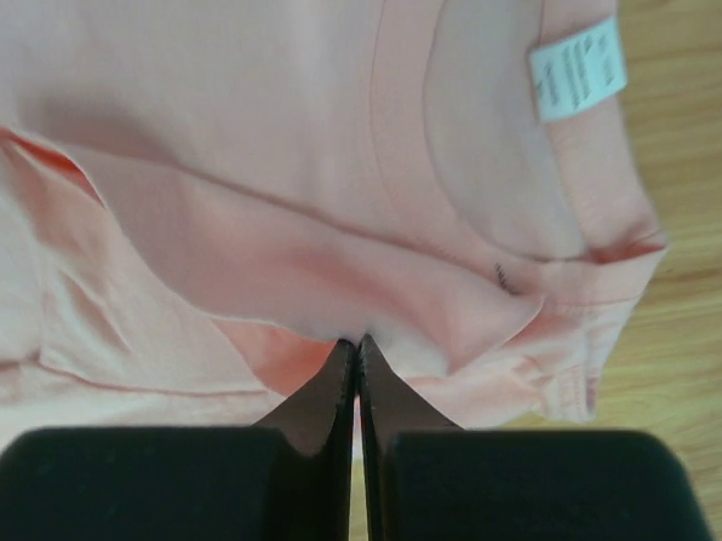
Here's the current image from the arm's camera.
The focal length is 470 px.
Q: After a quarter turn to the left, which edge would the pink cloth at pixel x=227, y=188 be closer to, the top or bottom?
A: bottom
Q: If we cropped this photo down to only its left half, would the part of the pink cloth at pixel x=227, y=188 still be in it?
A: yes
